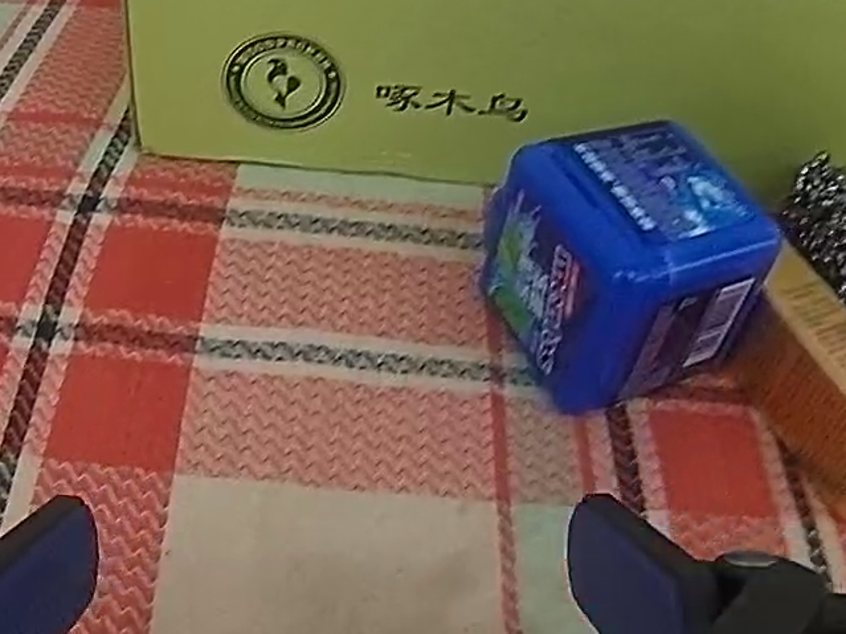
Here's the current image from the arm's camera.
How wide should I open the fingers to get around the blue plastic box at (626,256), in inches? Just the number.
Answer: 2.8
Work out how far the brown box at (841,405) is from the camera's viewpoint. Report lengths in inches. Just the number.
Answer: 9.1
what is distance of the lime-green cardboard box at (281,41) to the camera
Report lengths in inches. Just the number.
Answer: 11.1
